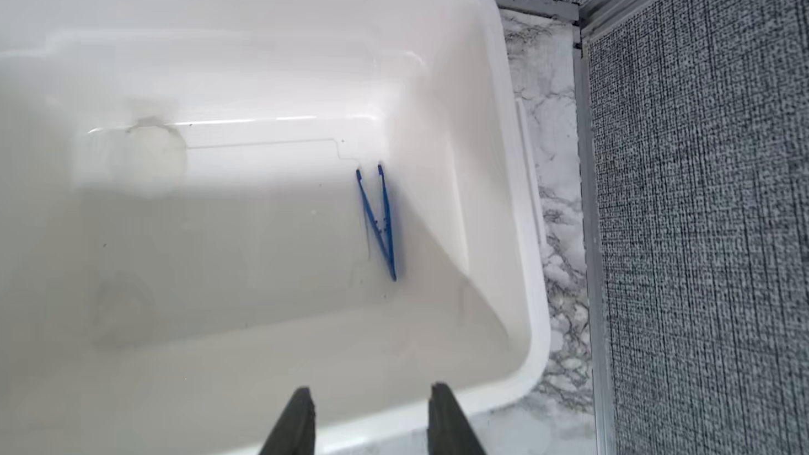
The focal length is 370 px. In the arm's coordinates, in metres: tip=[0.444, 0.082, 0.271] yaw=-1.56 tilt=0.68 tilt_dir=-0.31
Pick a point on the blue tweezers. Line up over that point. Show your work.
Blue tweezers: pixel (386, 246)
Spot straight below the gripper: (291, 308)
Error right in the image ≈ 0.090 m
Error up in the image ≈ 0.053 m
Image right, in the arm's axes = (cos(yaw), sin(yaw)) = (cos(-1.56), sin(-1.56)) = (0.011, -1.000)
Image up, in the arm's axes = (-sin(yaw), cos(yaw)) = (1.000, 0.011)
Move = error right × image right + error up × image up = 0.090 × (0.011, -1.000) + 0.053 × (1.000, 0.011) = (0.054, -0.089) m
New position = tip + move = (0.444, 0.082) + (0.054, -0.089) = (0.498, -0.007) m
Length of the move = √(0.054² + (-0.089)²) = 0.104 m
Lined up before the move (within 0.02 m)? 0.104 ≥ 0.02, so no
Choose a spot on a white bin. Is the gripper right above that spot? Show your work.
White bin: pixel (125, 112)
Spot straight below the gripper: (291, 308)
Error right in the image ≈ -0.142 m
Error up in the image ≈ 0.154 m
Image right, in the arm's axes = (cos(yaw), sin(yaw)) = (cos(-1.56), sin(-1.56)) = (0.011, -1.000)
Image up, in the arm's axes = (-sin(yaw), cos(yaw)) = (1.000, 0.011)
Move = error right × image right + error up × image up = -0.142 × (0.011, -1.000) + 0.154 × (1.000, 0.011) = (0.152, 0.144) m
New position = tip + move = (0.444, 0.082) + (0.152, 0.144) = (0.596, 0.226) m
Length of the move = √(0.152² + 0.144²) = 0.209 m
Lined up (within 0.02 m)? 0.209 ≥ 0.02, so no
